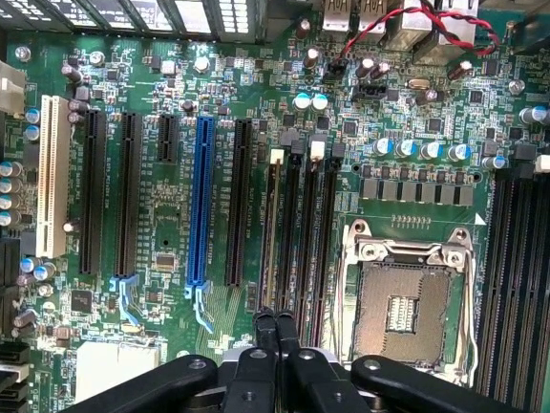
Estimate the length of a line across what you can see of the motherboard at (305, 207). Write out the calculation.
True size ≈ 27.5 cm
Opposite edges: (4, 227), (493, 196)
Apparent size = √((493 - 4)² + (227 - 196)²) = 490 px
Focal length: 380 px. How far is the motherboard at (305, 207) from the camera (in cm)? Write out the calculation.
Depth = focal length × true size / apparent size = 380 × 27.5 / 490 = 21.3 cm
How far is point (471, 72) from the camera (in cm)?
20.1
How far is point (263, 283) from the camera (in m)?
0.210
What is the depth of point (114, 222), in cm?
21.2
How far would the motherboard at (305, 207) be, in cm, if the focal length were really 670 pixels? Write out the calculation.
Depth = focal length × true size / apparent size = 670 × 27.5 / 490 = 37.6 cm
